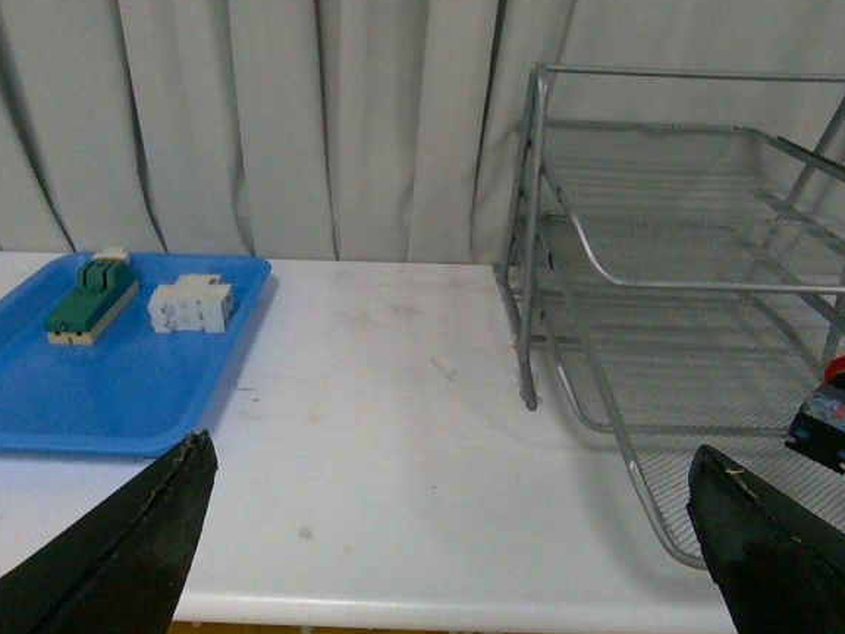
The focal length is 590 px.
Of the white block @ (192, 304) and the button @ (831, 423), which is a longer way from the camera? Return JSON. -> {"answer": "white block"}
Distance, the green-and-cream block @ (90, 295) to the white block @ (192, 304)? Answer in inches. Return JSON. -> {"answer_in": 4.4}
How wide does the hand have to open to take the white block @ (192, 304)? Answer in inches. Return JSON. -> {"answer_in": 3.2}
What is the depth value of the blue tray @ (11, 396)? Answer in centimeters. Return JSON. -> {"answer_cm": 51.9}
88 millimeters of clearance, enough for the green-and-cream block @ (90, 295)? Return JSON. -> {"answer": true}
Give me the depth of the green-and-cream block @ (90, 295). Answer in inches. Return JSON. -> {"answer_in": 23.2}
